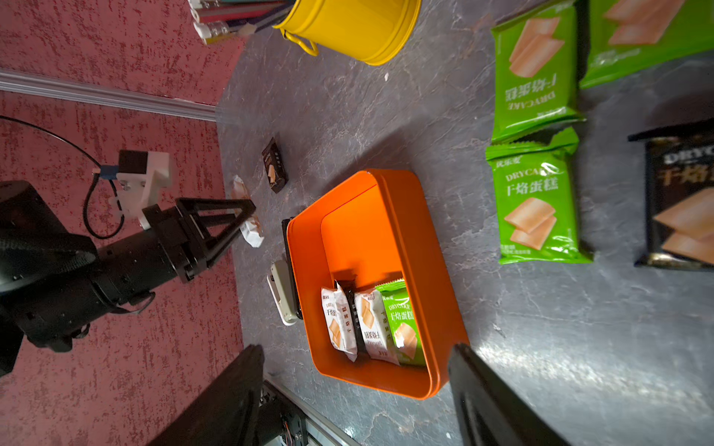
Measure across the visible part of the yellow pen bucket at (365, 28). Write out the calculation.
True size ≈ 12.2 cm
Opposite edges: (281, 32), (411, 32)
Size in the image = 411 − 281 = 130 px
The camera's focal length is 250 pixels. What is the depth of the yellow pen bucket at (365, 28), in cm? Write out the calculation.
Distance = focal length × true size ÷ size in the image = 250 × 12.2 ÷ 130 = 23.5 cm
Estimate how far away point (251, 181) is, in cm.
59.2
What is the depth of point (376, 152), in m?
0.289
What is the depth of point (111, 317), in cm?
62.0
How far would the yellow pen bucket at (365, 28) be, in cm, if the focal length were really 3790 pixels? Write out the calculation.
Distance = focal length × true size ÷ size in the image = 3790 × 12.2 ÷ 130 = 355.7 cm
